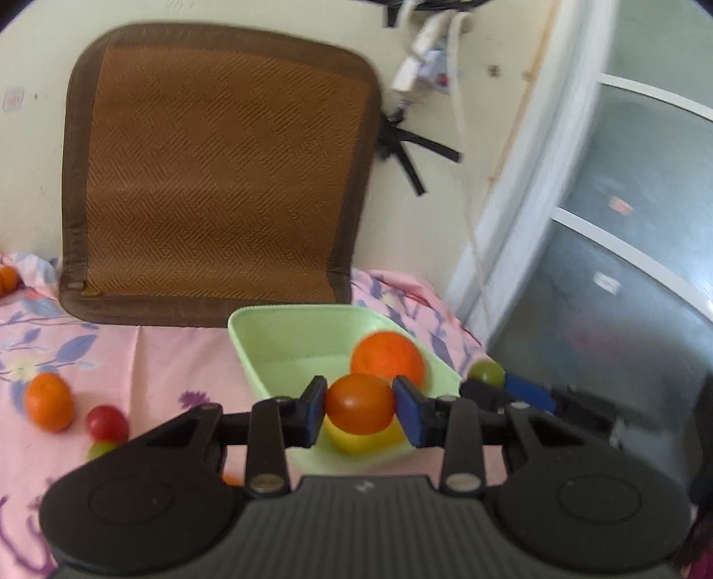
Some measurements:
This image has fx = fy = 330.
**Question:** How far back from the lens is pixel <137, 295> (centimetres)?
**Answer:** 29.6cm

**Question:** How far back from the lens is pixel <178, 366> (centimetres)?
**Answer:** 24.7cm

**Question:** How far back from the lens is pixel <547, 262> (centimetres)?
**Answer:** 47.9cm

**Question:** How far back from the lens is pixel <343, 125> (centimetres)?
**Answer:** 35.6cm

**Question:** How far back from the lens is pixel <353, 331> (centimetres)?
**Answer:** 34.9cm

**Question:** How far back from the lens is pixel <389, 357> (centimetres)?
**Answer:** 26.6cm

